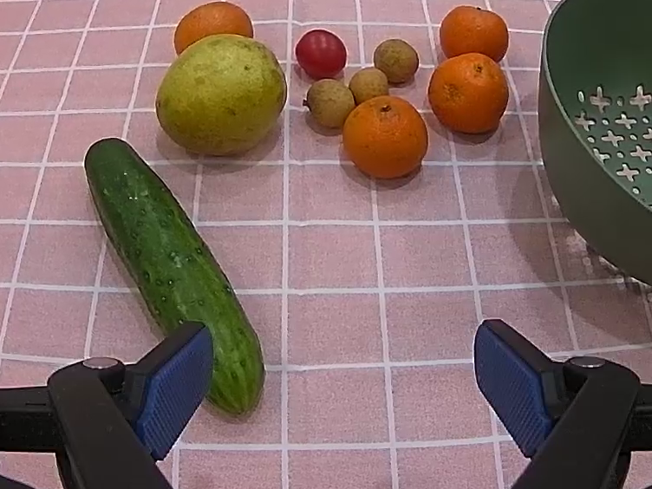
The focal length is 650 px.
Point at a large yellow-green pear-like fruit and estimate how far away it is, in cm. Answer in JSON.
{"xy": [219, 93], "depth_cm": 30.8}
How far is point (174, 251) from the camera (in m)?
0.27
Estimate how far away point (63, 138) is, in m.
0.35
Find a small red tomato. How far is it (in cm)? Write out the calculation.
Pixel: (322, 52)
Endpoints: (294, 55), (347, 55)
Apparent span = 347 - 294 = 53 px
Actual span ≈ 3.1 cm
Distance = focal length · actual span / apparent span = 650 · 3.1 / 53 = 38.0 cm
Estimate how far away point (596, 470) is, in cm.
6.9
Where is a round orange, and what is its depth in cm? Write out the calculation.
Pixel: (212, 27)
Endpoints: (174, 33), (248, 15)
Apparent span = √((248 - 174)² + (33 - 15)²) = 76 px
Actual span ≈ 4.3 cm
Distance = focal length · actual span / apparent span = 650 · 4.3 / 76 = 36.8 cm
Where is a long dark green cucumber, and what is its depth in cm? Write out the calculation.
Pixel: (172, 272)
Endpoints: (141, 296), (213, 254)
Apparent span = √((213 - 141)² + (296 - 254)²) = 83 px
Actual span ≈ 3.7 cm
Distance = focal length · actual span / apparent span = 650 · 3.7 / 83 = 29.0 cm
